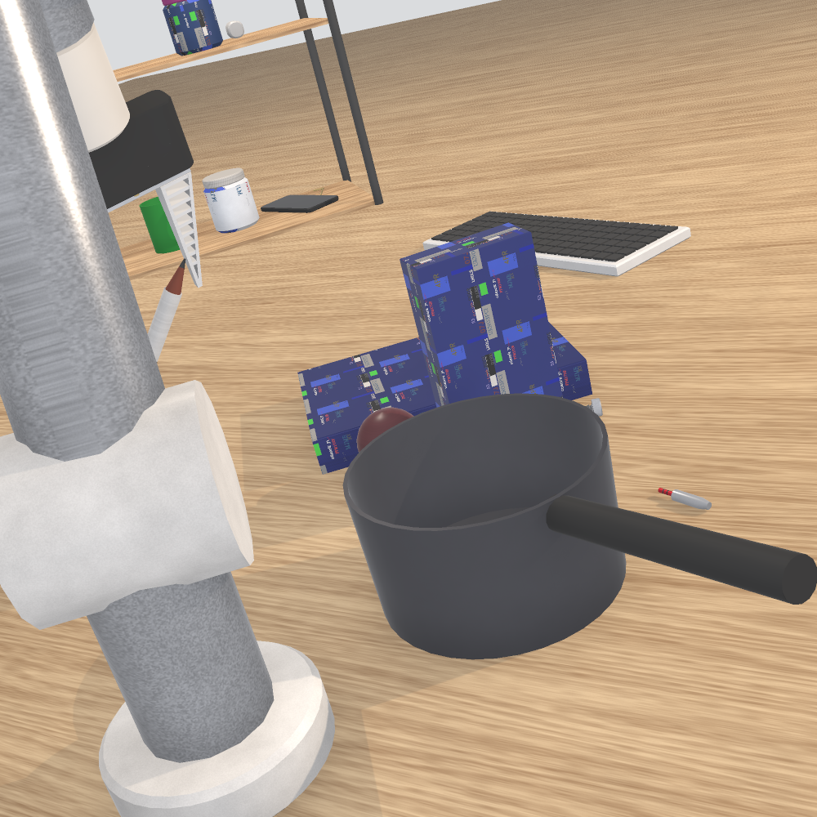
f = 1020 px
How far is pixel (28, 538) to the plug seen at (687, 498)?
Approximately 43.6 cm

Who's closer to the camera, the box seen at (482, 316) or the keyboard seen at (578, 240)?
The box

depth check: the marker seen at (166, 311) vs the plug seen at (687, 498), which is farther
The marker

How far from the camera would you say pixel (30, 379) is?
Approximately 47.0 cm

I'm wondering how far the marker seen at (166, 311) is from the box seen at (482, 316).
Approximately 27.9 cm

In this picture, how far from the camera is pixel (127, 747)?
Approximately 56.3 cm

Can you tell how far pixel (205, 791) is from the camera?
Approximately 51.8 cm

